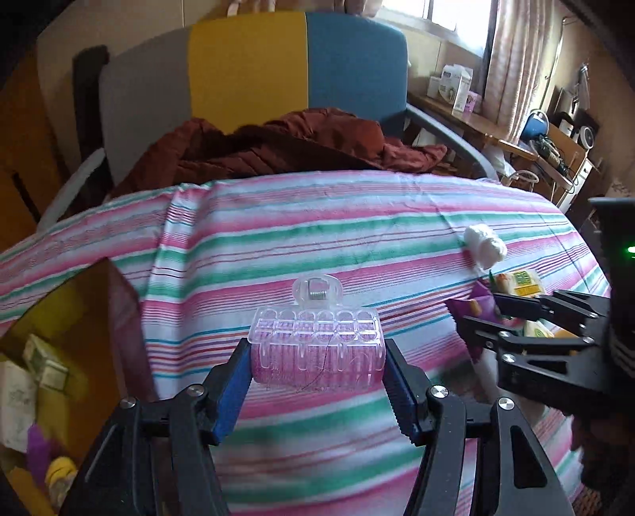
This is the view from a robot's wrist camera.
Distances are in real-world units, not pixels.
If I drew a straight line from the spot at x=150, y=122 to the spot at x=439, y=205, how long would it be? around 0.867 m
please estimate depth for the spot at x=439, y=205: around 0.309 m
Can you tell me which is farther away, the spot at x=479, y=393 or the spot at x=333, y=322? the spot at x=479, y=393
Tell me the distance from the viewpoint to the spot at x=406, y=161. around 0.412 m
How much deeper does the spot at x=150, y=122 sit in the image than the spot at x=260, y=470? around 0.423 m
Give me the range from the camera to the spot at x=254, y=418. around 0.144 m
